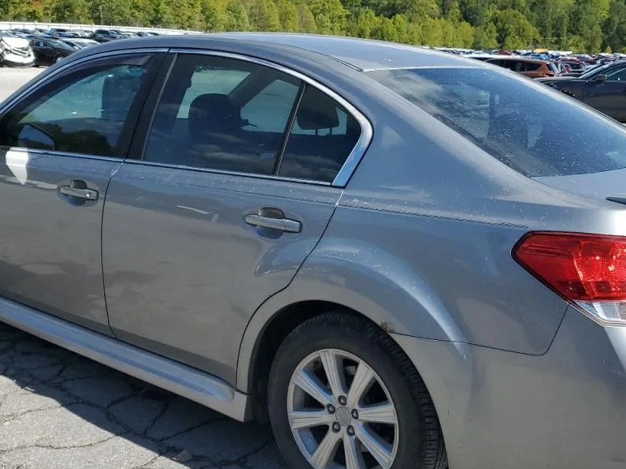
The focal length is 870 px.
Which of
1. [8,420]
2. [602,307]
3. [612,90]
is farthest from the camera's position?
[612,90]

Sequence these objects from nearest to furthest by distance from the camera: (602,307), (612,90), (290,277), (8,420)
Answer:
(602,307), (290,277), (8,420), (612,90)

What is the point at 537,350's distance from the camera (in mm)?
2428

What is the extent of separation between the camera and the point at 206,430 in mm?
3600

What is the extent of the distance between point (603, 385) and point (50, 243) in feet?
8.09

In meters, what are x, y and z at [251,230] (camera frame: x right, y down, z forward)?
(-0.21, -0.01, 3.04)

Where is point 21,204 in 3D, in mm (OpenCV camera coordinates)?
(-1309, -136, 3959)

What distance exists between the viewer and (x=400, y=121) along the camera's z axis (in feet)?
9.44

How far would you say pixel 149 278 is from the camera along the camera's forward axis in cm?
340

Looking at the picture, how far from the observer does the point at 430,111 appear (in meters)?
2.94

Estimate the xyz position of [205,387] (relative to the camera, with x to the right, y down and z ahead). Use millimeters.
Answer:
(-404, 578, 3285)

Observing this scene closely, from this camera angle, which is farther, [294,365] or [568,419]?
[294,365]

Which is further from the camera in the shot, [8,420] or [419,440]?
[8,420]

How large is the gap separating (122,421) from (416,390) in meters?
1.52

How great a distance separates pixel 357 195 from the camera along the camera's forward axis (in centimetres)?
283

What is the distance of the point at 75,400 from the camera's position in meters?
3.84

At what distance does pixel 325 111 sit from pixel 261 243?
0.52 m

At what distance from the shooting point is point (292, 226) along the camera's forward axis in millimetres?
2935

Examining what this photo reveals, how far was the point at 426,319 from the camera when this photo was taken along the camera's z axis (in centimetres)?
258

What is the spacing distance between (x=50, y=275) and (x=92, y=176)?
1.77ft

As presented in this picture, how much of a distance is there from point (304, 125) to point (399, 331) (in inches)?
34.4

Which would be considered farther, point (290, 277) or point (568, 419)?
point (290, 277)

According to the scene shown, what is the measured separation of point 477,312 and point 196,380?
1.27 metres
